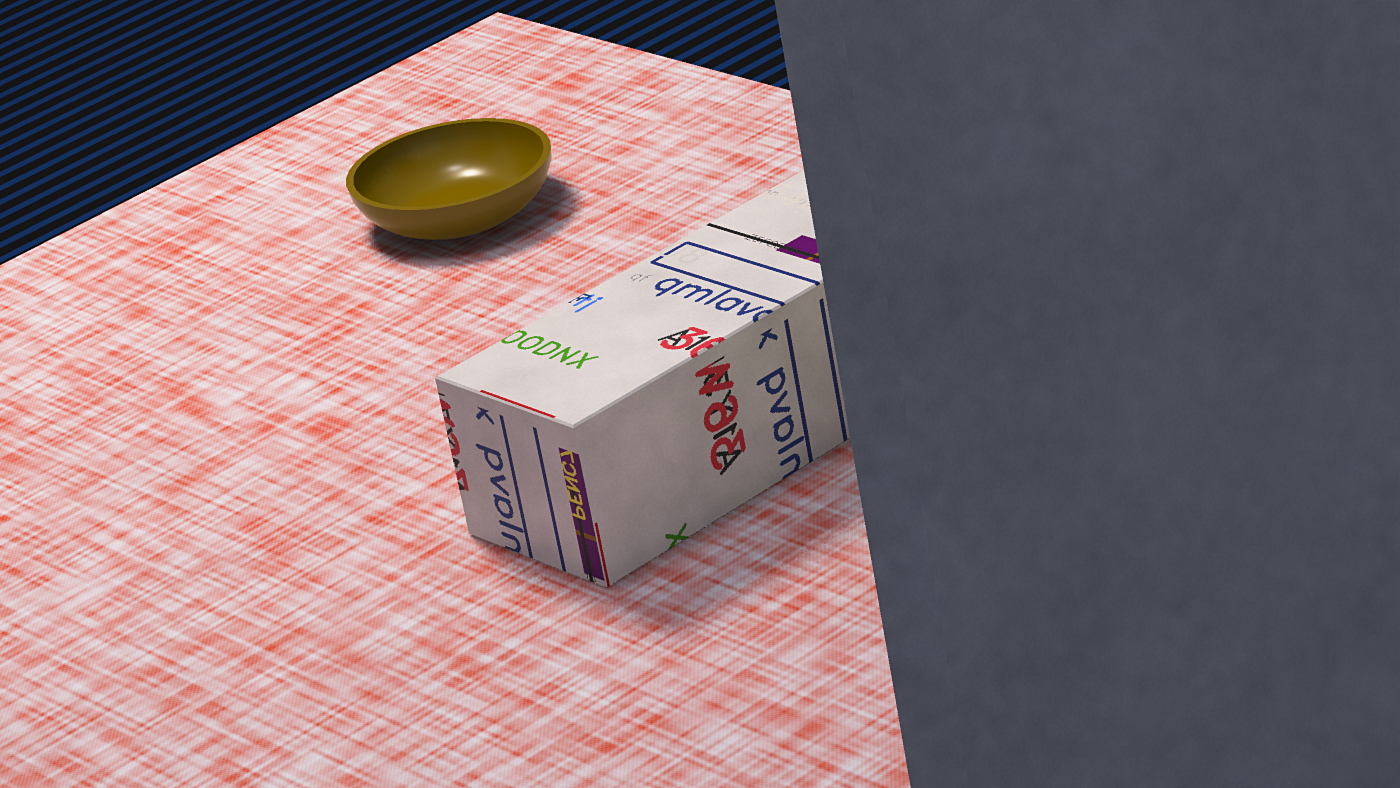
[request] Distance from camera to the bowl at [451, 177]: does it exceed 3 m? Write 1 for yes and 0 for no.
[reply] 0
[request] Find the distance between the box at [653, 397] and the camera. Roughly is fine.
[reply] 1.5 m
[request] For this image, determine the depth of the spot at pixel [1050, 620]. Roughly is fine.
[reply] 1.0 m
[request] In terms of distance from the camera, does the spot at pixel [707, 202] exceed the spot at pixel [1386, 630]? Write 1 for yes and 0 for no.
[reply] 1
